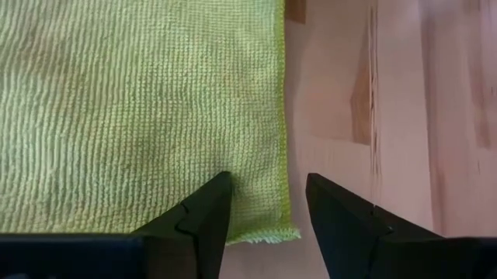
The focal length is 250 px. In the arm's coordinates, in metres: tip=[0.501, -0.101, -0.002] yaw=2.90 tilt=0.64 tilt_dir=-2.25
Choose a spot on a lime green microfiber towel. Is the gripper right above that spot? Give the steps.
Lime green microfiber towel: pixel (142, 78)
Where the gripper would land: (273, 185)
Offset right in the image ≈ -0.057 m
Offset up in the image ≈ 0.042 m
Image right, in the arm's axes = (cos(yaw), sin(yaw)) = (cos(2.90), sin(2.90)) = (-0.971, 0.239)
Image up, in the arm's axes = (-sin(yaw), cos(yaw)) = (-0.239, -0.971)
Move = offset right · image right + offset up · image up = -0.057 · (-0.971, 0.239) + 0.042 · (-0.239, -0.971) = (0.045, -0.054) m
New position = tip + move = (0.501, -0.101) + (0.045, -0.054) = (0.546, -0.155) m
Distance to move = √(0.045² + (-0.054)²) = 0.070 m
Lined up (within 0.02 m)? 0.070 ≥ 0.02, so no
